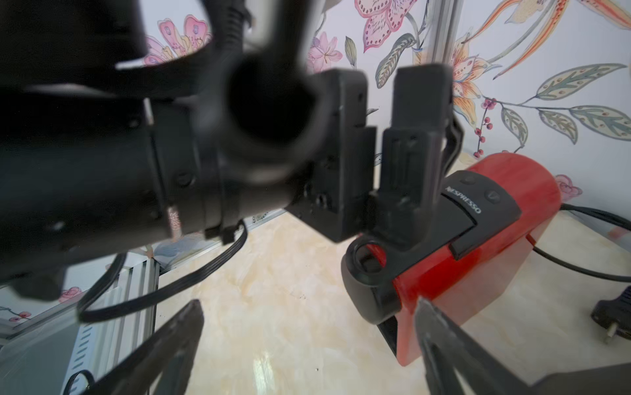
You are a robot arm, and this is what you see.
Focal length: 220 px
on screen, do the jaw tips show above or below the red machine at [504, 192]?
Below.
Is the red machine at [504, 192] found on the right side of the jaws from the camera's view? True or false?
True.
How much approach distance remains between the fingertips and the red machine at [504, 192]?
11.0 cm.
